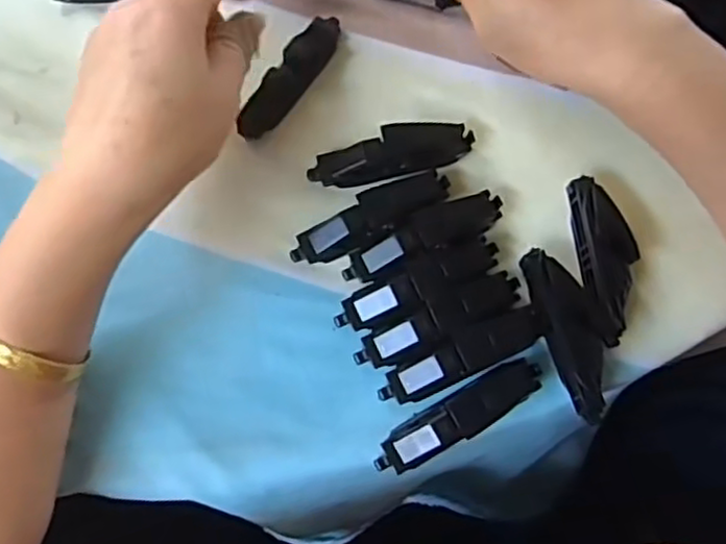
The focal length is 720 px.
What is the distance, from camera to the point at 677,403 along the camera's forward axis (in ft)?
1.429

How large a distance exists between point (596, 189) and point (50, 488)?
279 mm

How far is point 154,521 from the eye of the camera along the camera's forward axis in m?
0.403

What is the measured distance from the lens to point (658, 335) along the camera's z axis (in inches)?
13.33

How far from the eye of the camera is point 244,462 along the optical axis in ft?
1.051

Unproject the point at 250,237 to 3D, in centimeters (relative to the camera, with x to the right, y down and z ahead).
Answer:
(-5.4, -1.7, 34.7)

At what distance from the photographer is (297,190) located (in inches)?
13.98

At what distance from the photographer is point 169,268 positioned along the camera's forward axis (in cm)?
33.8

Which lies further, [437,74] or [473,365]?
[437,74]

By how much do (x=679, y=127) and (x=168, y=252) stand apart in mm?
235

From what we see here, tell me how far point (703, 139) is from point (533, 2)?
93mm

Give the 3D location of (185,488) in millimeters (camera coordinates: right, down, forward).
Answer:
(-78, 95, 318)

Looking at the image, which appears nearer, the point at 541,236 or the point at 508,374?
the point at 508,374

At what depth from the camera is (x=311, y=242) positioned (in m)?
0.342

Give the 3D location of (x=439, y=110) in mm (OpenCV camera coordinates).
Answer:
(39, -82, 367)

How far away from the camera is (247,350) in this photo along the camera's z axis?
332 millimetres

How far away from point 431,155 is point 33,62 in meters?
0.216

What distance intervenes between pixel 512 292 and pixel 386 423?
0.084 meters

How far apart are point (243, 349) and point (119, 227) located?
8.6 centimetres

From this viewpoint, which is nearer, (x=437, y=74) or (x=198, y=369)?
(x=198, y=369)

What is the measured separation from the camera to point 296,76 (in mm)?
370
